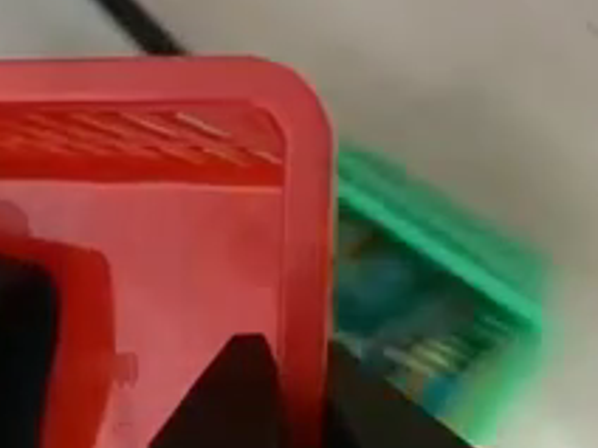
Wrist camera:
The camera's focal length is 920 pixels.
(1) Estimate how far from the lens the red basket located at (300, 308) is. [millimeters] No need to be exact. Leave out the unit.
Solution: 86
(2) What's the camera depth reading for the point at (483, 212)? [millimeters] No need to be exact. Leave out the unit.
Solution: 319
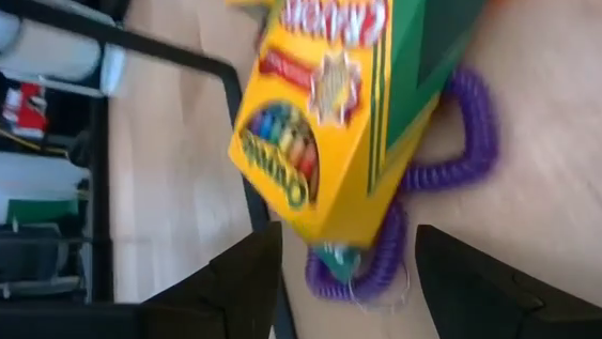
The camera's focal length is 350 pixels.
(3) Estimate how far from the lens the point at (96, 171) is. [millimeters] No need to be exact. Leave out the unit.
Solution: 493
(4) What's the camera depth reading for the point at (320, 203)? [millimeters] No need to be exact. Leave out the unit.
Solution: 111
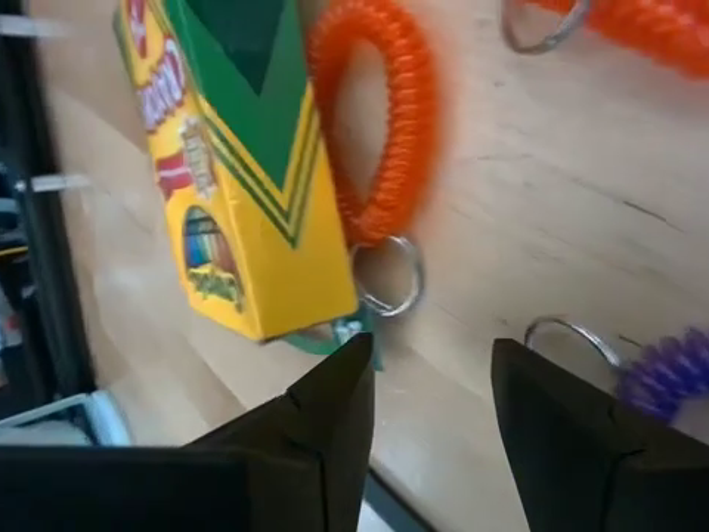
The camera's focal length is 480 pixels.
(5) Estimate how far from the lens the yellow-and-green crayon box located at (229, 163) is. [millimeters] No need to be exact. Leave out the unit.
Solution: 110
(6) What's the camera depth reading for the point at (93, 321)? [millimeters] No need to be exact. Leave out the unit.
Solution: 422
